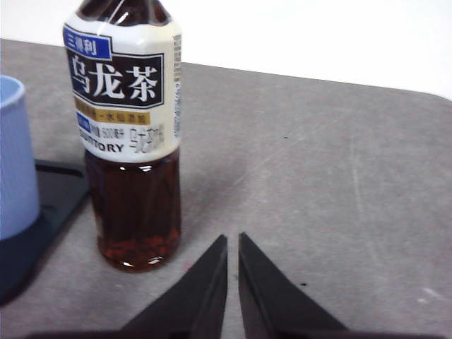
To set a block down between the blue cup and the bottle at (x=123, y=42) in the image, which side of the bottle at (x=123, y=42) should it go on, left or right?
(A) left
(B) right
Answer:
A
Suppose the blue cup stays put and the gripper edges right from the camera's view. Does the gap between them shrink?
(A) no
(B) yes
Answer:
A
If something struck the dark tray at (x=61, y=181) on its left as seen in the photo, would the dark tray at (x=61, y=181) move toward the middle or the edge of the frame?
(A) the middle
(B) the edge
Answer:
A
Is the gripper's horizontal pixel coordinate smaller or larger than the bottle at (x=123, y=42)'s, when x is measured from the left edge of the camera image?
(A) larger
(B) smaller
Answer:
A
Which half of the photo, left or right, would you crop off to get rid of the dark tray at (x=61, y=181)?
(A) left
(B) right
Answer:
A
